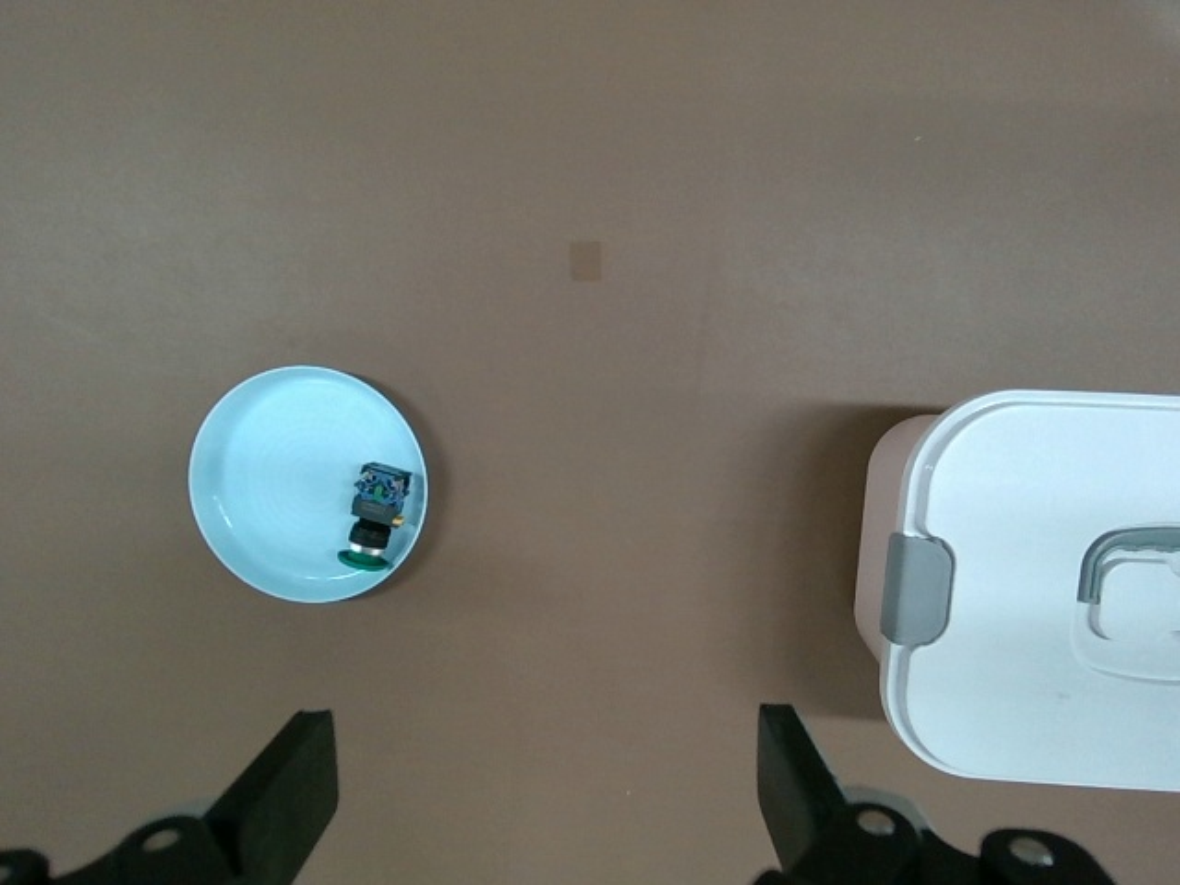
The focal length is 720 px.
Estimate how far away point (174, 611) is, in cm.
57.8
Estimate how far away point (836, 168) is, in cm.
52.8
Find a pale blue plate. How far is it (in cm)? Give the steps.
Position in the image: (284, 443)
Edges: (188, 484), (426, 484)
Apparent size = 426 - 188 = 238 px
True size: about 18.4 cm
Distance from the camera = focal length * true size / apparent size = 720 * 18.4 / 238 = 55.7 cm
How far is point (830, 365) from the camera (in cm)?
54.6
